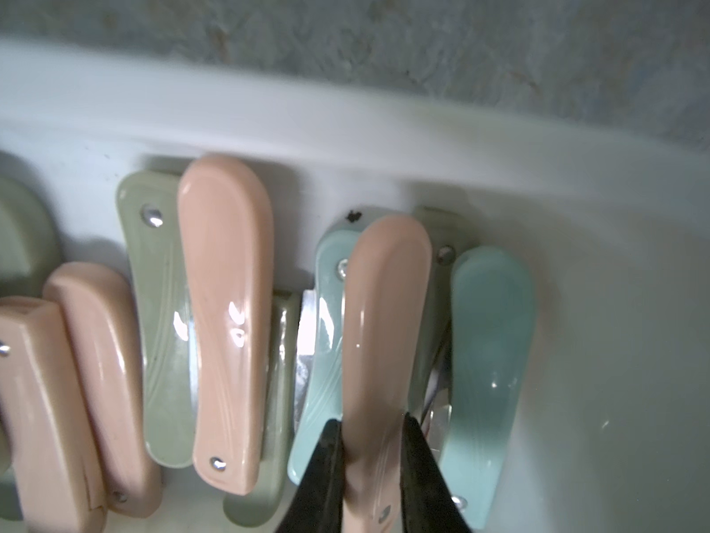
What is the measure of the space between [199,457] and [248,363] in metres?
0.038

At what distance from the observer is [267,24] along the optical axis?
75 millimetres

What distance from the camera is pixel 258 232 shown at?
75mm

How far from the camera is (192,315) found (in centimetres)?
8.5

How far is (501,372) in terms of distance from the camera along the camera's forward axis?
86 millimetres

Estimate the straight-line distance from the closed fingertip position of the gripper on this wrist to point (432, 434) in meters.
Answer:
0.022

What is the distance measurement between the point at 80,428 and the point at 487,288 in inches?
5.11

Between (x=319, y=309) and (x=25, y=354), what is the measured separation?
0.080 metres

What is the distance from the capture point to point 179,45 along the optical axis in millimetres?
77

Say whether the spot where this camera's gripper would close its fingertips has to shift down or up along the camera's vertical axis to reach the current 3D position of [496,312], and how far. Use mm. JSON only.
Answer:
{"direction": "up", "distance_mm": 38}

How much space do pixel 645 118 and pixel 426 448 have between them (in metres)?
0.107

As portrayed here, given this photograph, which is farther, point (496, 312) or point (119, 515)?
point (119, 515)

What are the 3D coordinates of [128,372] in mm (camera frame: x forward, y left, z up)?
(92, 68, -30)

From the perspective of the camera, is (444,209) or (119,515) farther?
(119,515)

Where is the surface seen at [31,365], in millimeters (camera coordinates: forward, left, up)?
(85, 89, -25)

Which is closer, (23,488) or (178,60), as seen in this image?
(178,60)

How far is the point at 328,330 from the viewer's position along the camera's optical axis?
0.089 metres

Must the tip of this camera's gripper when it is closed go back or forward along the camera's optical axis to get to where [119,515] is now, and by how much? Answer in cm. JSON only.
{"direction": "forward", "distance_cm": 1.9}

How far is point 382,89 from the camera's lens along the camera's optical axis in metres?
0.080

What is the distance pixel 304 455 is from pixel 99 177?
0.098 m

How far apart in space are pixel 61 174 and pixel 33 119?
1.3 cm

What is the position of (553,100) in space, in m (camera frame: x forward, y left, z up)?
(0.082, -0.055, 0.043)

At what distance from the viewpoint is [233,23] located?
0.075m

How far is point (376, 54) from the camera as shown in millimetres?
78

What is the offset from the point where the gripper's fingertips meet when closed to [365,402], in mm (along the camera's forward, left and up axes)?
(-18, 1, 17)
